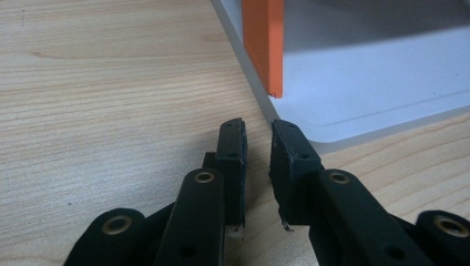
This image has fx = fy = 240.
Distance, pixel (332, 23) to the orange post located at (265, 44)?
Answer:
0.084 m
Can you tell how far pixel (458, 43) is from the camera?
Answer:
0.170 m
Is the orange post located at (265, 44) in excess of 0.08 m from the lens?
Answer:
Yes
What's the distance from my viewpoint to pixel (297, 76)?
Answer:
0.136 m
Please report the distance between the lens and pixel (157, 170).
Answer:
0.104 m
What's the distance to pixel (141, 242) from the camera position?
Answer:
0.056 m
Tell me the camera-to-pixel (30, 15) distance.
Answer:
0.139 m
